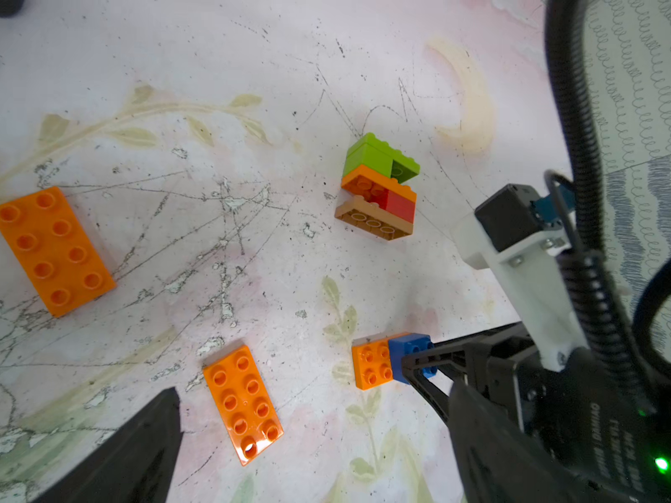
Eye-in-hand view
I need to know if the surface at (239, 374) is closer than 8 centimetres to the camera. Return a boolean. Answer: false
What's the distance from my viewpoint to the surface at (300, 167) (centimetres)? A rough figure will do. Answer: 24
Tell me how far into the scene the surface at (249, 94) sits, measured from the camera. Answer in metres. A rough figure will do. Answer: 0.23
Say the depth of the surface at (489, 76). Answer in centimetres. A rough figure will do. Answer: 42
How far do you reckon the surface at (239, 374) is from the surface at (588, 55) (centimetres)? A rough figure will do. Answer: 85
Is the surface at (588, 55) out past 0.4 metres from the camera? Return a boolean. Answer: true
